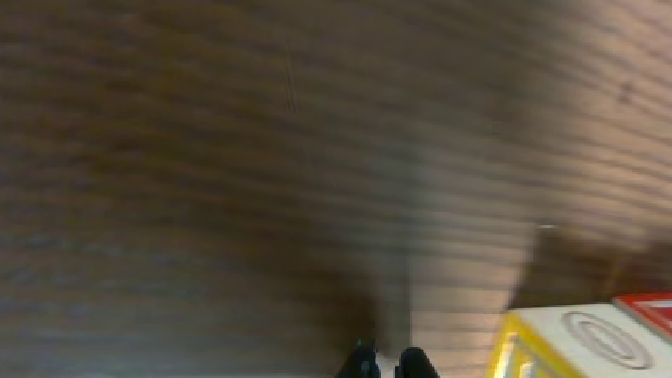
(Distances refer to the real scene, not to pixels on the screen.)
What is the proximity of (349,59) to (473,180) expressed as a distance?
0.034 meters

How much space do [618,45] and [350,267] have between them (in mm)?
68

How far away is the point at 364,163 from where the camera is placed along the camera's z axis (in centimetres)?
8.5

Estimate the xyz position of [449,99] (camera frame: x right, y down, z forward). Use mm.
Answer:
(20, -16, 86)

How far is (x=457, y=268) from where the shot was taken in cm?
10.0

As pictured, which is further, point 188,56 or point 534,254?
point 534,254

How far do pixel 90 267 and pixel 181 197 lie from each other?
16 millimetres

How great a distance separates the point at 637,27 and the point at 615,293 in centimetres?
6.5

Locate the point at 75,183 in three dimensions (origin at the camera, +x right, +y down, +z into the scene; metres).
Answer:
(-0.035, -0.001, 0.072)

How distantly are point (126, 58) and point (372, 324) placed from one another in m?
0.062

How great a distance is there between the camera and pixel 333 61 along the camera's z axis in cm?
7.8

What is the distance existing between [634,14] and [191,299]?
9.7 cm

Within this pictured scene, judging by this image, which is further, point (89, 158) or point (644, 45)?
point (644, 45)

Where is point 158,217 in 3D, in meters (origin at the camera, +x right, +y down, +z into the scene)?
(-0.026, 0.004, 0.077)

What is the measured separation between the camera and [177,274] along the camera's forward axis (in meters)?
0.081

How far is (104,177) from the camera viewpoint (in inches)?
2.88

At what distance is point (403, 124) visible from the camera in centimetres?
8.5

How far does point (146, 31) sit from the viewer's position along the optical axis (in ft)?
0.225

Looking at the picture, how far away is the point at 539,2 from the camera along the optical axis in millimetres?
86

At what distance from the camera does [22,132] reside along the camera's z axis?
68 millimetres

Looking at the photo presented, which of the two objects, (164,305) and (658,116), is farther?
(658,116)
